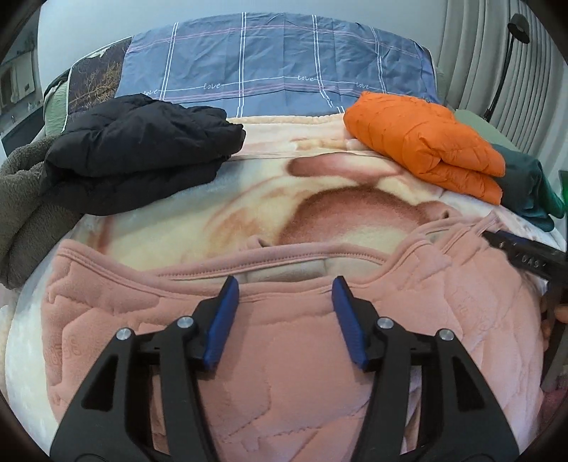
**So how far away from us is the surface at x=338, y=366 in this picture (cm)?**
~8.1 centimeters

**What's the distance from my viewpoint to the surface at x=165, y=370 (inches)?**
~2.0 inches

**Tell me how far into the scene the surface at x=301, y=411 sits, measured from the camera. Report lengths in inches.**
~2.6 inches

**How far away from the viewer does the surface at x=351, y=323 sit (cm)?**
~8.5 centimeters

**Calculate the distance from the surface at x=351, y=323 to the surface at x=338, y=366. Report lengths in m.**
~0.021 meters

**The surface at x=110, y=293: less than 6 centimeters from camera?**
no

